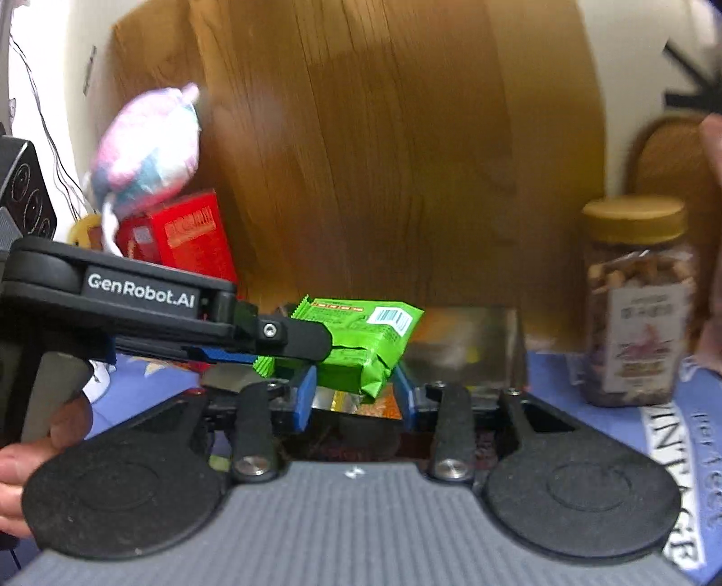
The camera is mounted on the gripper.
What distance separates the spot at pixel (x=107, y=238) from the camera?
a) 129 mm
b) 274 mm
b)
What distance separates the spot at pixel (x=173, y=182) from the camera?
a) 315 mm
b) 473 mm
a)
What distance separates the spot at pixel (x=595, y=243) from the camera?
a) 396 mm
b) 191 mm
c) 44 mm
d) 92 mm
b)
What distance separates the spot at pixel (x=110, y=374) from the camera?
a) 218 mm
b) 366 mm
b)
